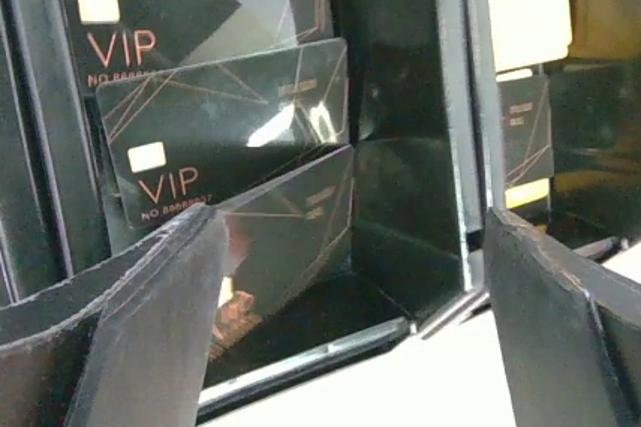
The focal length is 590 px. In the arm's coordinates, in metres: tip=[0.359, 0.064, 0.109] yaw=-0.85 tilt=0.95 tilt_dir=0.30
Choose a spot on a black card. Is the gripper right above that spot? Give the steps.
Black card: at (201, 132)
Where the gripper would land: (259, 194)
Gap right in the image ≈ -0.021 m
Gap up in the image ≈ 0.023 m
Image right, in the arm's axes = (cos(yaw), sin(yaw)) = (cos(-0.85), sin(-0.85)) = (0.660, -0.751)
Image up, in the arm's axes = (-sin(yaw), cos(yaw)) = (0.751, 0.660)
Move = gap right × image right + gap up × image up = -0.021 × (0.660, -0.751) + 0.023 × (0.751, 0.660) = (0.003, 0.031) m
New position = tip + move = (0.359, 0.064) + (0.003, 0.031) = (0.362, 0.095) m
Length of the move = √(0.003² + 0.031²) = 0.031 m
Lined up (within 0.02 m)? 0.031 ≥ 0.02, so no
